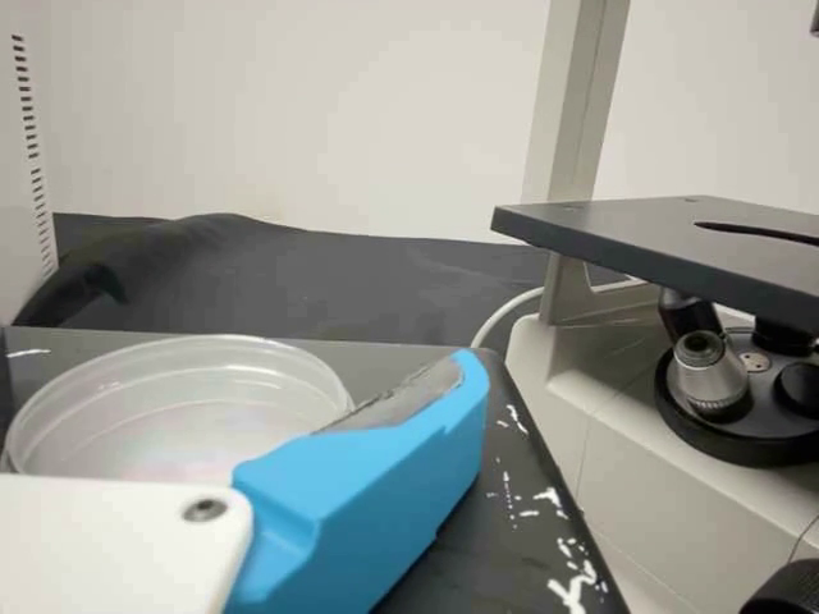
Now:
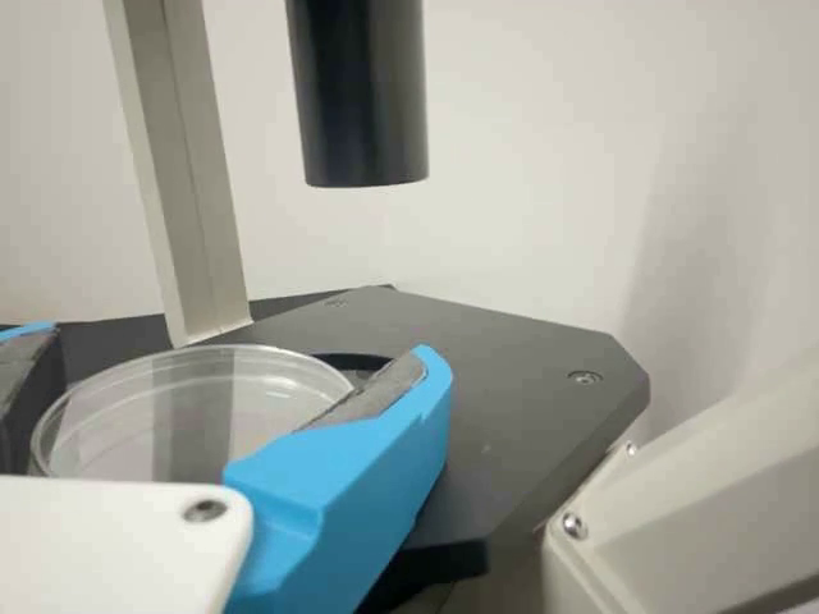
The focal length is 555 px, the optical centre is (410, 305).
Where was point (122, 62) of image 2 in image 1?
out of view
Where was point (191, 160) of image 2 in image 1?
[608, 17]
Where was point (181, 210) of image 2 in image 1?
[585, 65]
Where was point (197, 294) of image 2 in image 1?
[570, 154]
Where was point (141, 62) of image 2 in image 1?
out of view
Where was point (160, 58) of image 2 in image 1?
out of view
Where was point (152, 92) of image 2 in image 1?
out of view
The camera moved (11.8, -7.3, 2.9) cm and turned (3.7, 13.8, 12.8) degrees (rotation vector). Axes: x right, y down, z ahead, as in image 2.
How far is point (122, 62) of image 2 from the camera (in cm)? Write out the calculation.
Same point in image 1: out of view, so can't triangulate
Depth by eye: about 29.0 cm
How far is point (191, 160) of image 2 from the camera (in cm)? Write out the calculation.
Same point in image 1: (608, 17)
Lens distortion: small
Without the rotation = (608, 17) rotated by (-3.7, -13.8, -12.8) degrees = (405, 52)
Disparity in x = 405 - 191 = 214 px
Pixels from centre = 405 - 410 = -5 px
Depth = (focal length * move right - pixels from centre * move ahead) / disparity = (555 * 11.8 - (-5) * 2.9) / 214 = (6549 - (-14.5)) / 214 = 6563.5 / 214 = 30.7 cm
